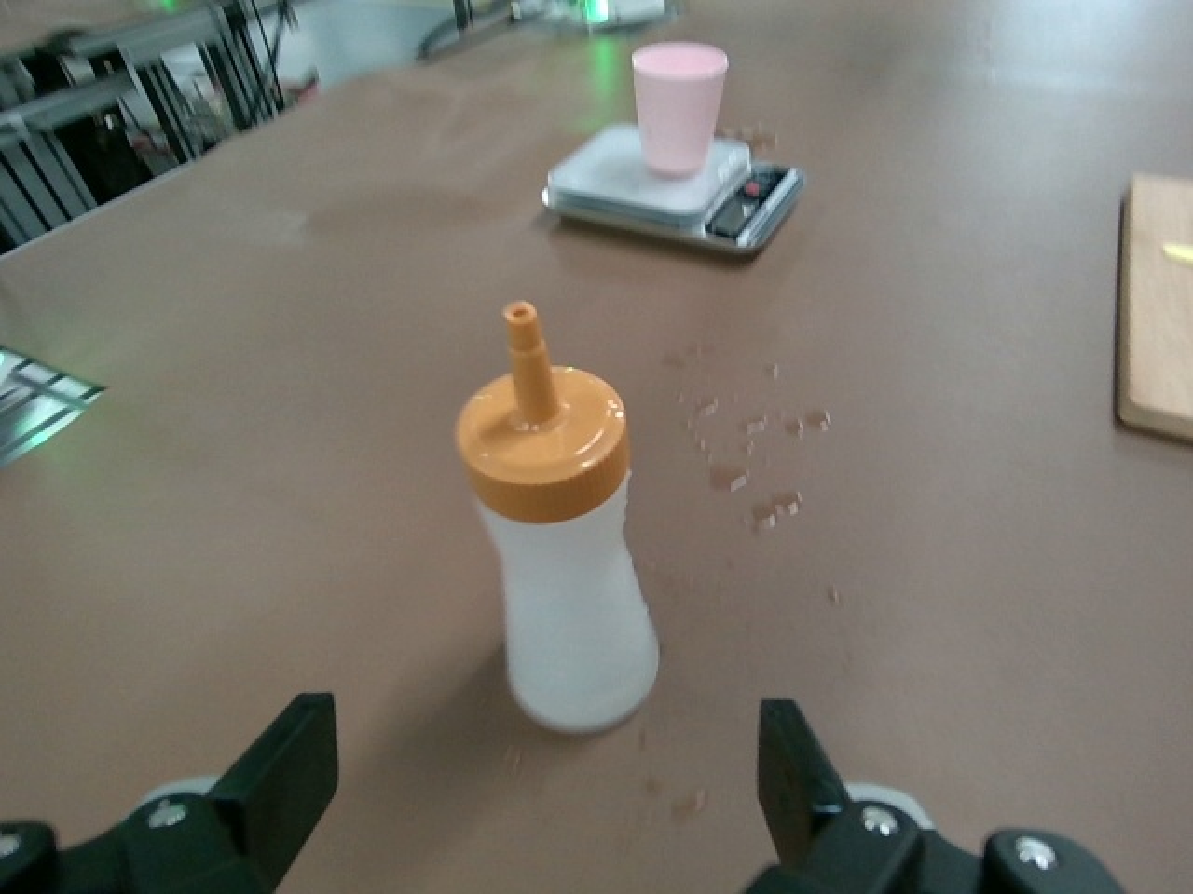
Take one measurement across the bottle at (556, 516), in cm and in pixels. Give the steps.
Real span: about 4.9 cm
Edge pixels: (485, 526), (626, 507)
Apparent span = sqrt((626 - 485)^2 + (526 - 507)^2) = 142 px
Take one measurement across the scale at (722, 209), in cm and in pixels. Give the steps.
Real span: about 20.3 cm
Edge pixels: (565, 160), (791, 210)
Apparent span = sqrt((791 - 565)^2 + (210 - 160)^2) = 231 px
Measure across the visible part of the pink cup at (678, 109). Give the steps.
Real span: about 6.4 cm
Edge pixels: (638, 109), (718, 109)
Apparent span = 718 - 638 = 80 px
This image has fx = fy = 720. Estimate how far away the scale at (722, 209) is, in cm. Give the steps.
Distance from the camera = focal length * real span / apparent span = 720 * 20.3 / 231 = 63.3 cm
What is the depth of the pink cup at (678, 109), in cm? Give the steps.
Distance from the camera = focal length * real span / apparent span = 720 * 6.4 / 80 = 57.6 cm
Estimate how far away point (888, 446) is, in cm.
42.9
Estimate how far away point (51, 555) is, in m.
0.400
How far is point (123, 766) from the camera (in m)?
0.314
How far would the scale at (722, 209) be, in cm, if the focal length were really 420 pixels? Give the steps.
Distance from the camera = focal length * real span / apparent span = 420 * 20.3 / 231 = 36.9 cm
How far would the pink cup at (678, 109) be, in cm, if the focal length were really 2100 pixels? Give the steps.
Distance from the camera = focal length * real span / apparent span = 2100 * 6.4 / 80 = 168.0 cm
